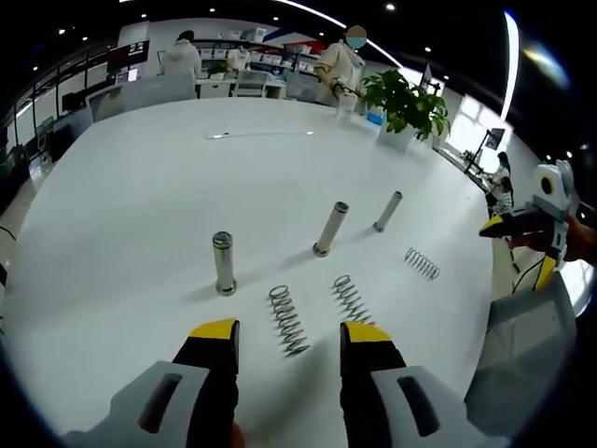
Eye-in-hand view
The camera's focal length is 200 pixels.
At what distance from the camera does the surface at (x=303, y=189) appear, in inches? About 10.7 inches.
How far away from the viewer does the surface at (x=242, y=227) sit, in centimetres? About 19.6 centimetres.
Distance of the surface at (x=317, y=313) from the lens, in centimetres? About 14.8 centimetres.
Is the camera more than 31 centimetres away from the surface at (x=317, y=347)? Nope.
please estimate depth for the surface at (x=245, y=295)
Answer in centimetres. About 14.6 centimetres.
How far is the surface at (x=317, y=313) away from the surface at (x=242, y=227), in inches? About 4.3 inches.
